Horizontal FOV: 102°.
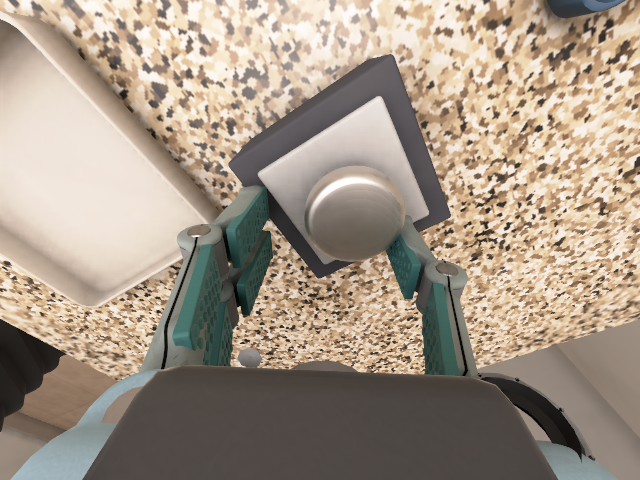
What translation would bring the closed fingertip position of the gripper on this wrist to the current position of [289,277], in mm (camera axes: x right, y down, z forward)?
(-31, 34, 110)

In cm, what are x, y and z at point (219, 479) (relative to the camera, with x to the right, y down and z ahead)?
(-0.6, 1.5, 1.6)

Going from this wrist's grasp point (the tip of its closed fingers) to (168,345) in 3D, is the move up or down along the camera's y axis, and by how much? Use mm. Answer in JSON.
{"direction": "down", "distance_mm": 22}

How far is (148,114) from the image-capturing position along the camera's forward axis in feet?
0.549

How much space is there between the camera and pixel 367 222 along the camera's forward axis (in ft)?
0.365

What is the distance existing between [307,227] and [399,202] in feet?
0.130

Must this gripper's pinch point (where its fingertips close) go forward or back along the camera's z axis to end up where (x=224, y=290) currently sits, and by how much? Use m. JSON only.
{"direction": "back", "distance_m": 0.029}

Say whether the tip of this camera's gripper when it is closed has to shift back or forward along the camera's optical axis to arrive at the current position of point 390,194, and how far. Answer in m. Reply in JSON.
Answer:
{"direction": "back", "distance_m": 0.028}

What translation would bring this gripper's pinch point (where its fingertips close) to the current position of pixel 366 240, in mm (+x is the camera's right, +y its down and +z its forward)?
(17, 0, -17)

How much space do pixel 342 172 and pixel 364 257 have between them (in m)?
0.041

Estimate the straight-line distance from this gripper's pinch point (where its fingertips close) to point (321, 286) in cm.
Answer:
12.5

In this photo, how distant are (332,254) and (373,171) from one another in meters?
0.040

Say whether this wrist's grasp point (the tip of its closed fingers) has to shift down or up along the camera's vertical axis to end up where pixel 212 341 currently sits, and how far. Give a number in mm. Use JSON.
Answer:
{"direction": "down", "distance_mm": 28}

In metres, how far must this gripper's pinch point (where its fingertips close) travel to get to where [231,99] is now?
0.110

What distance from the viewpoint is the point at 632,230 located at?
22.2 centimetres

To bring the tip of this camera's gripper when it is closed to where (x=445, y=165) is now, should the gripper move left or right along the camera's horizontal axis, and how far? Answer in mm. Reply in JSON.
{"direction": "right", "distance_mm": 87}

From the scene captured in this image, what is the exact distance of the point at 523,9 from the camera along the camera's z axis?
14.3cm

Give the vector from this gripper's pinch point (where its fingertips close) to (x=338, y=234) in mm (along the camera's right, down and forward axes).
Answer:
(5, -3, -19)

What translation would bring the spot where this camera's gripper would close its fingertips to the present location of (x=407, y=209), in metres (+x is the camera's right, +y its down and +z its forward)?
(0.044, -0.017, 0.009)

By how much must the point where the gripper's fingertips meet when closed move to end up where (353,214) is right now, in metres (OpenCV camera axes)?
(0.011, -0.011, -0.024)
